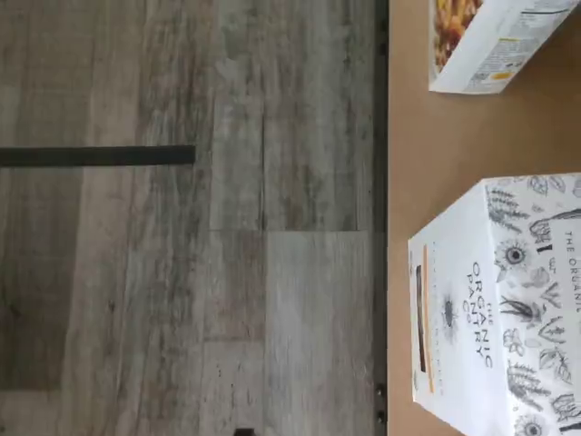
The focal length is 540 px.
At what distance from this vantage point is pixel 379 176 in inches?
19.91

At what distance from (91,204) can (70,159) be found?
4.8cm

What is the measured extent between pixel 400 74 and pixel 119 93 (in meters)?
0.264

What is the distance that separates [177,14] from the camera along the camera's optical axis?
1.760 ft

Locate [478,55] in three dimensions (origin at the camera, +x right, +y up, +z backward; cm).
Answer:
(12.4, 11.8, -37.7)

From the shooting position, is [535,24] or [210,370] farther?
[210,370]

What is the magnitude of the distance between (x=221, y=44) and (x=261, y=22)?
0.147 ft

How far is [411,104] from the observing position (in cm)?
44.2

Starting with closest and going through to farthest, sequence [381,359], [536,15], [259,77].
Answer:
[536,15]
[381,359]
[259,77]

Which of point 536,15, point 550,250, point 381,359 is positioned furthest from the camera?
point 381,359

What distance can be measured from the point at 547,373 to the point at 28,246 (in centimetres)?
43.9

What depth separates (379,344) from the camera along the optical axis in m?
0.478

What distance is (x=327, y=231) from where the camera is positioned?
0.497 m

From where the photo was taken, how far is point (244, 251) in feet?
1.614

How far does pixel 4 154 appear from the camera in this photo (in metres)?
0.510

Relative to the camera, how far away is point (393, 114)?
441mm

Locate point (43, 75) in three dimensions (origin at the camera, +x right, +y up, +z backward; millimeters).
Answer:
(-243, 145, -525)

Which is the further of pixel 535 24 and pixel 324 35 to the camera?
pixel 324 35

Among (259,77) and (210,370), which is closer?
(210,370)

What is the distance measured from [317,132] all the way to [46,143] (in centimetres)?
25.2

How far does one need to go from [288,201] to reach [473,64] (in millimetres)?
196

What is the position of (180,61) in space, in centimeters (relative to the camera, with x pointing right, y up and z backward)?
(-11.3, 15.9, -52.7)

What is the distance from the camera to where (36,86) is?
0.523 metres
